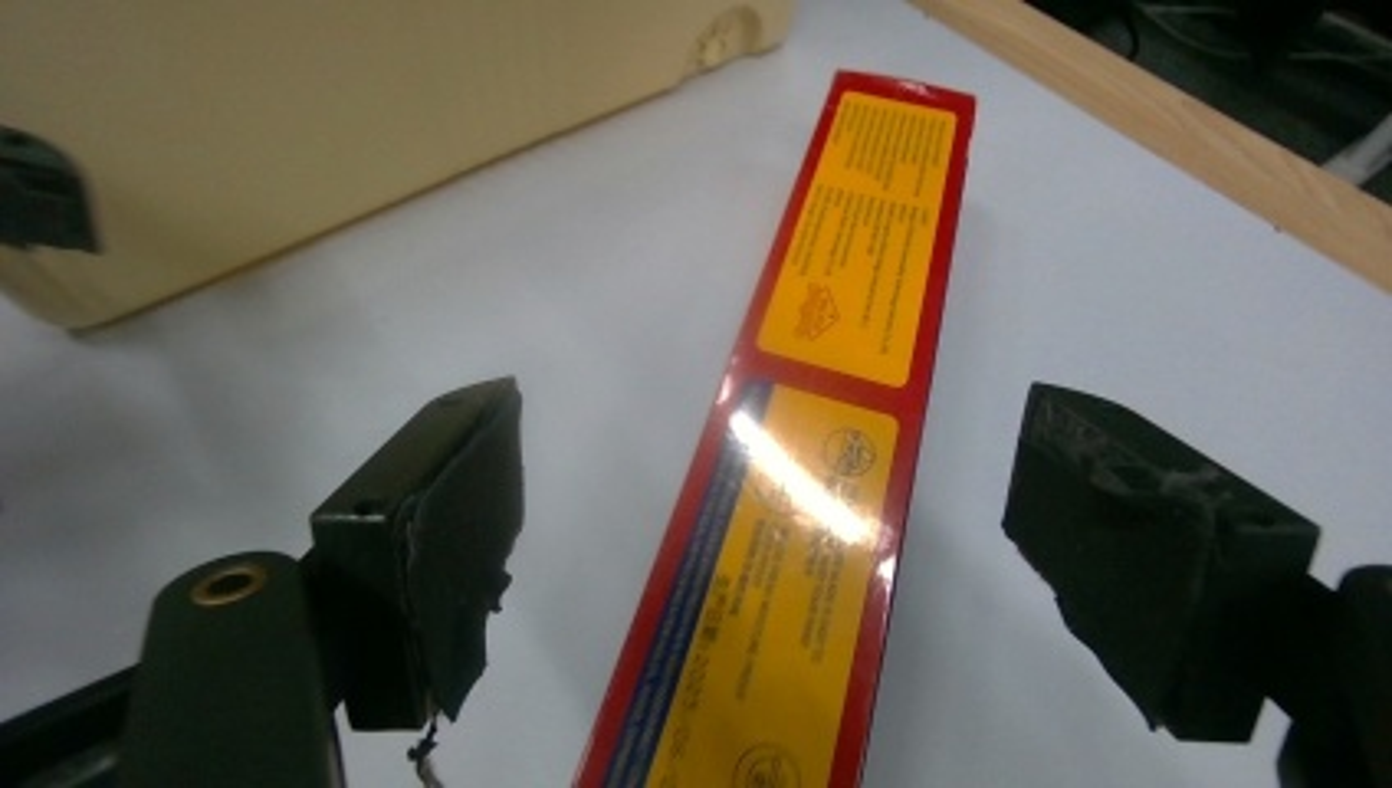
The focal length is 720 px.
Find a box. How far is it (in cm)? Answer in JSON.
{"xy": [737, 707], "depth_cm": 14.0}
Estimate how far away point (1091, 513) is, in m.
0.08
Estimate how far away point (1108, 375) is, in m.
0.26
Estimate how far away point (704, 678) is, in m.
0.14
